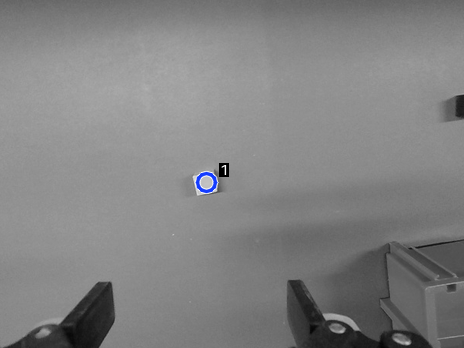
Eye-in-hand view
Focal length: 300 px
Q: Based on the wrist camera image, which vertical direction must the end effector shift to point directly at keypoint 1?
Up
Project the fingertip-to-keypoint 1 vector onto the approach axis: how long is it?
35.6 centimeters
